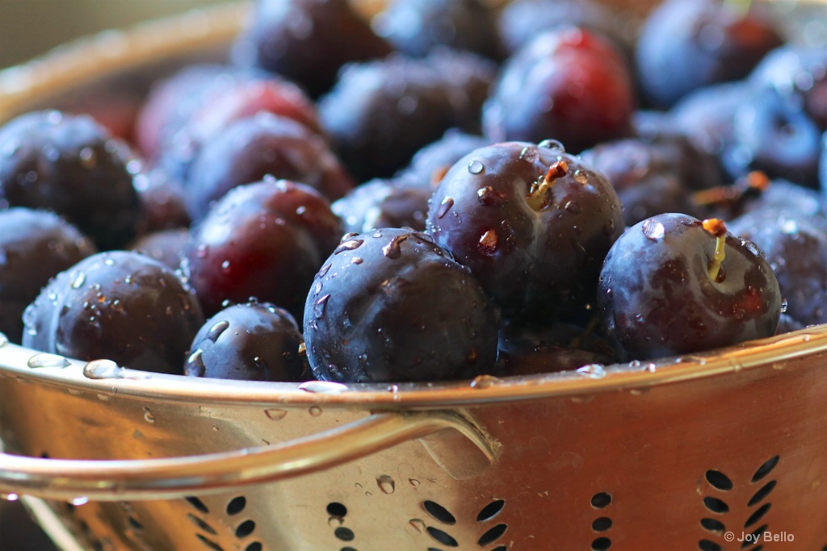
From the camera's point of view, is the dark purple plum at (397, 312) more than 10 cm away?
Yes.
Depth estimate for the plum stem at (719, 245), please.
25.3 cm.
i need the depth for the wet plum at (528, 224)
26.1 cm.
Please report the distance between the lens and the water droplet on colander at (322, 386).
24.3 cm.
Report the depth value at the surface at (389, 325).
24.7 cm.
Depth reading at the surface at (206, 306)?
30.4 cm.
